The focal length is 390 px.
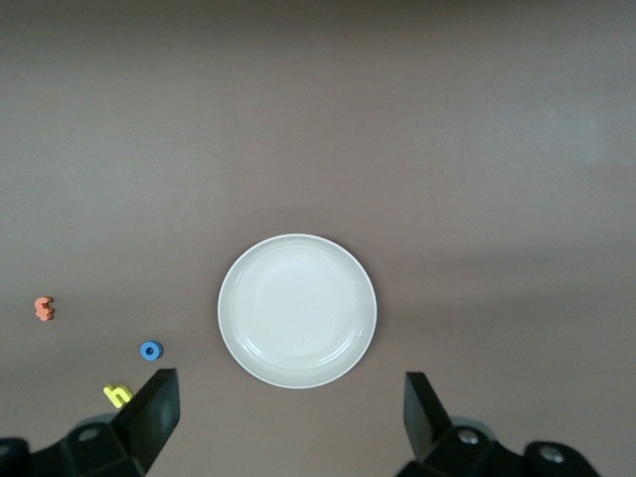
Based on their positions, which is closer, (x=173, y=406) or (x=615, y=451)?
(x=173, y=406)

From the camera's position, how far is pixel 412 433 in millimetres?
134

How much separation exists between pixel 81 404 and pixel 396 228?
0.484m

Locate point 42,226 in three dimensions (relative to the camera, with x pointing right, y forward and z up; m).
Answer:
(-0.359, 0.491, 0.018)

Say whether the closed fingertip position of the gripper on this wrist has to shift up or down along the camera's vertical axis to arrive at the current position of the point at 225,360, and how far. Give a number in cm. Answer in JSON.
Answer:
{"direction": "down", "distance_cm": 10.0}

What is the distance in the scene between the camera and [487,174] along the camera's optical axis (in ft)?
1.594

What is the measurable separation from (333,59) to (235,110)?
0.137 m

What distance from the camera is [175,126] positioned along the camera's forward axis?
0.479m

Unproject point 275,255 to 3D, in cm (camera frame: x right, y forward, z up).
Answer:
(-5.7, 48.9, -2.0)

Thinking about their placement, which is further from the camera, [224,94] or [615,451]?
[615,451]

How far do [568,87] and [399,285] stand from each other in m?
0.325

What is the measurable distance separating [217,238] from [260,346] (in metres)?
0.152

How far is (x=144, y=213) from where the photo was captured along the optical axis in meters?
0.490

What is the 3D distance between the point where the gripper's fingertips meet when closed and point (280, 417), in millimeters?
401

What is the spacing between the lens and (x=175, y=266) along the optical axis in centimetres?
49.8

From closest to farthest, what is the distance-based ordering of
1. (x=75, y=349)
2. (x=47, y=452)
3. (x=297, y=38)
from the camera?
(x=47, y=452) → (x=297, y=38) → (x=75, y=349)

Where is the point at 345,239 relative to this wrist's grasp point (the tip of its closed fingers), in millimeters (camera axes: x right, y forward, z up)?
(43, 330, 60)

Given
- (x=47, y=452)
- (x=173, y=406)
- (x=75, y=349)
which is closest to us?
(x=47, y=452)

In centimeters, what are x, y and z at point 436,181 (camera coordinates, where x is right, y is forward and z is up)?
(14.7, 48.7, 7.4)

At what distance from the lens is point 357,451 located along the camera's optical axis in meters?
0.523

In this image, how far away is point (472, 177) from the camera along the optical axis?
0.486 meters

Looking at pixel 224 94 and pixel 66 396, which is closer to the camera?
pixel 224 94

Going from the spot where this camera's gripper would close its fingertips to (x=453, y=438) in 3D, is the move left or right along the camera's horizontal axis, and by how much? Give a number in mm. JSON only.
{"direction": "right", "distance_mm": 47}

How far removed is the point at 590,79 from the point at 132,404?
58.9cm

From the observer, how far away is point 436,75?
1.556 ft

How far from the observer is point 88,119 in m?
0.479

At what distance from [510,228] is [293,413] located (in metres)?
0.377
